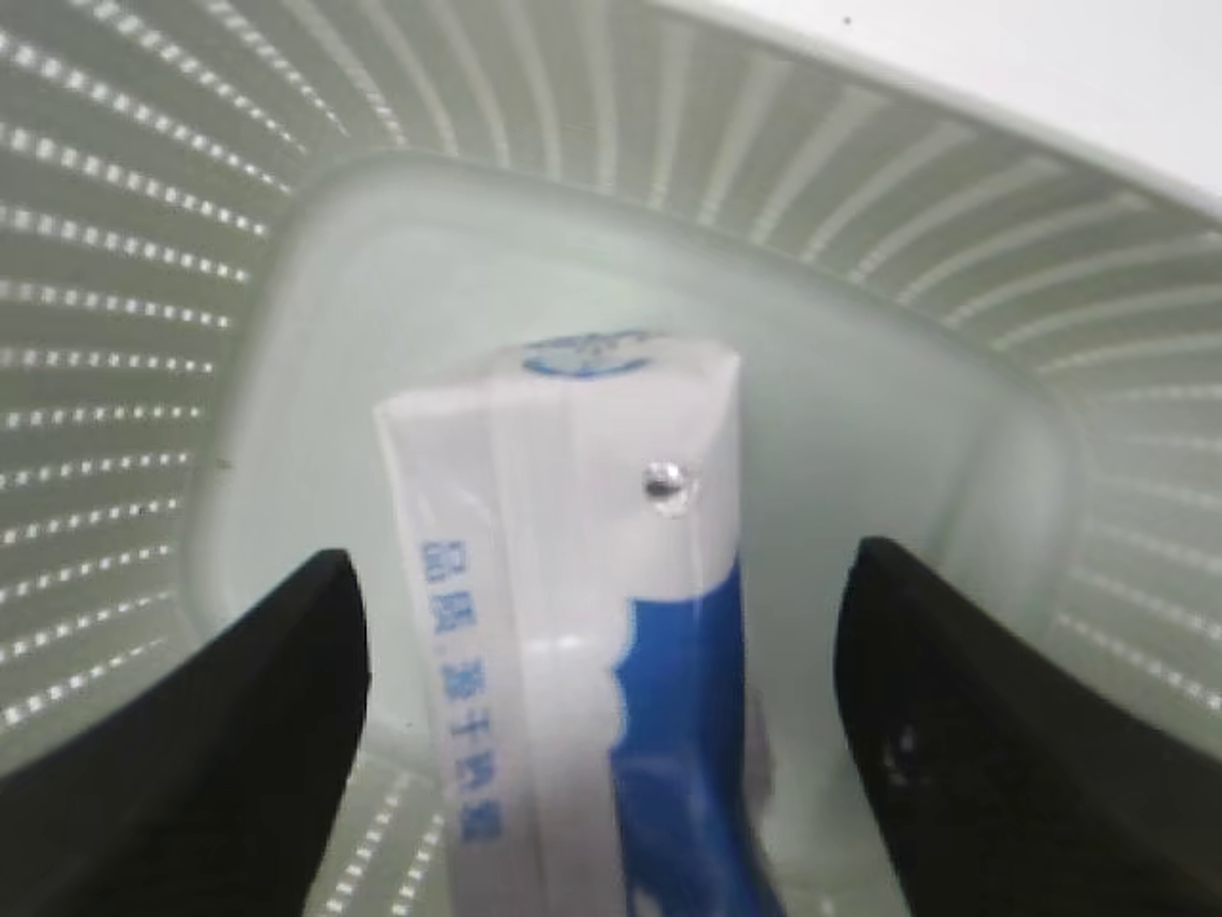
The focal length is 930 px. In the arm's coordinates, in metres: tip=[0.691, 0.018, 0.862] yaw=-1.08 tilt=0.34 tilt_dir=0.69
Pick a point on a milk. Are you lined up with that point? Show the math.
Milk: pixel (575, 575)
Going straight down, the gripper lands at: (606, 620)
Offset right in the picture ≈ -0.002 m
Offset up in the picture ≈ 0.013 m
Picture right, in the arm's axes = (cos(yaw), sin(yaw)) = (cos(-1.08), sin(-1.08)) = (0.471, -0.882)
Picture up, in the arm's axes = (-sin(yaw), cos(yaw)) = (0.882, 0.471)
Move = offset right × picture right + offset up × picture up = -0.002 × (0.471, -0.882) + 0.013 × (0.882, 0.471) = (0.011, 0.008) m
New position = tip + move = (0.691, 0.018) + (0.011, 0.008) = (0.702, 0.026) m
Length of the move = √(0.011² + 0.008²) = 0.014 m
Lined up (within 0.02 m)? 0.014 < 0.02, so yes
